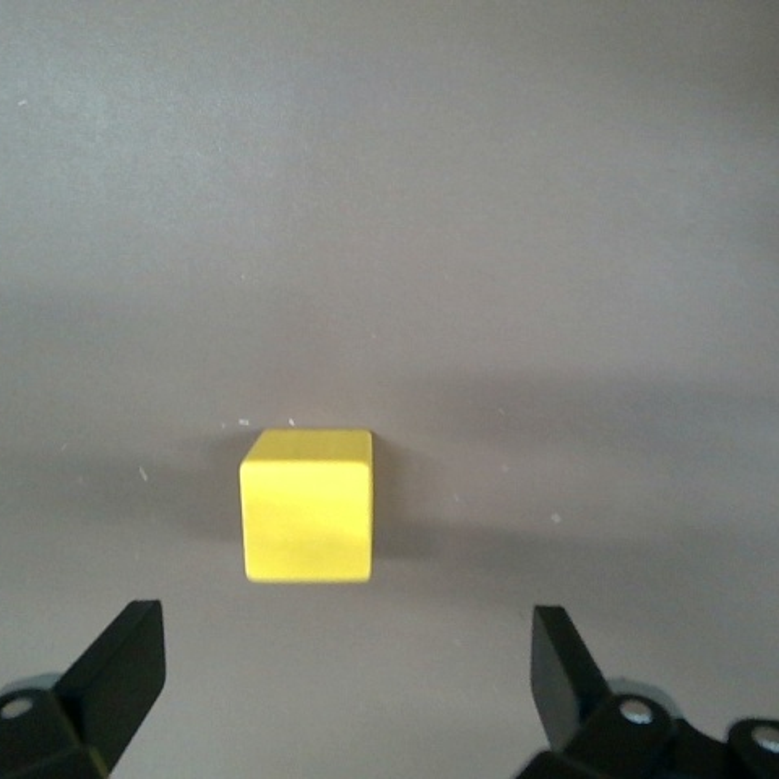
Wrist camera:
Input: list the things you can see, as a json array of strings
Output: ["yellow block", "black gripper fingers"]
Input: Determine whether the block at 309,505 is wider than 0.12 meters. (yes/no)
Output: No
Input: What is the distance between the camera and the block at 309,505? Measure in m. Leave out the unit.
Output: 0.244
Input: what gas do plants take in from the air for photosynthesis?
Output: carbon dioxide
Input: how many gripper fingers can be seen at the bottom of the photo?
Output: two fingers
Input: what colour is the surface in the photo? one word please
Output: grey
